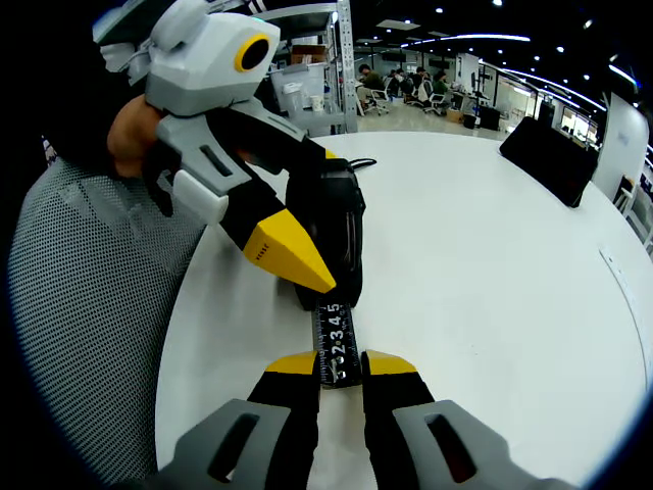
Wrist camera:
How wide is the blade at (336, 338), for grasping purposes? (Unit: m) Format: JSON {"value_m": 0.023}
